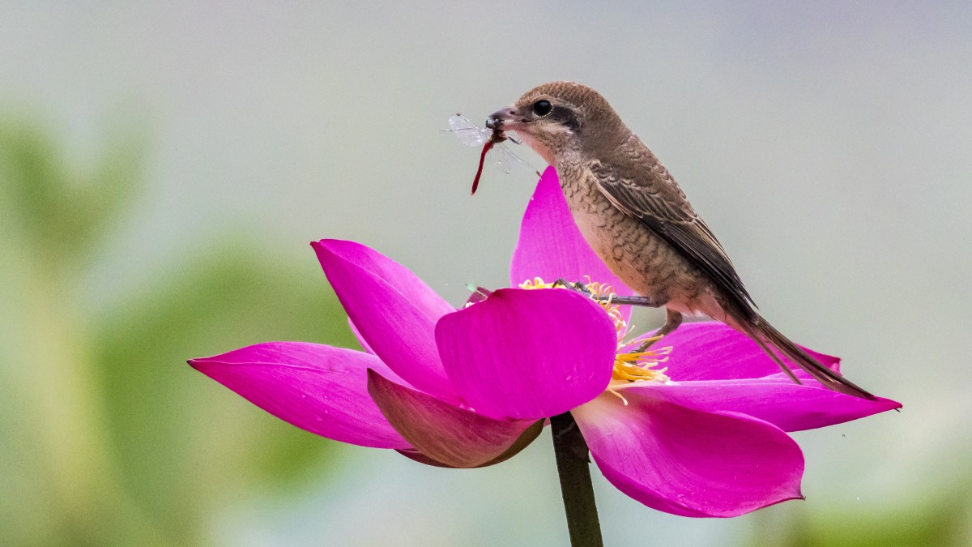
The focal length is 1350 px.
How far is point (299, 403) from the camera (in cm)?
47.7
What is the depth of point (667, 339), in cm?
55.8
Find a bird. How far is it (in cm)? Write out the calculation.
Position in the image: (643, 219)
Opposite edges: (524, 93), (862, 397)
Size in the image = √((862 − 524)² + (397 − 93)²) = 455 px
True size ≈ 18.7 cm
Depth = focal length × true size ÷ size in the image = 1350 × 18.7 ÷ 455 = 55.5 cm
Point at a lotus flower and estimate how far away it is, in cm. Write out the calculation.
Position in the image: (539, 378)
Opposite edges: (189, 363), (894, 407)
Size in the image = √((894 − 189)² + (407 − 363)²) = 706 px
True size ≈ 24.3 cm
Depth = focal length × true size ÷ size in the image = 1350 × 24.3 ÷ 706 = 46.5 cm
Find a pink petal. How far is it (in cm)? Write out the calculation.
Position in the image: (771, 400)
Opposite edges: (625, 388), (897, 408)
Size in the image = √((897 − 625)² + (408 − 388)²) = 273 px
True size ≈ 9.7 cm
Depth = focal length × true size ÷ size in the image = 1350 × 9.7 ÷ 273 = 48.0 cm
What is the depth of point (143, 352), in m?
0.735
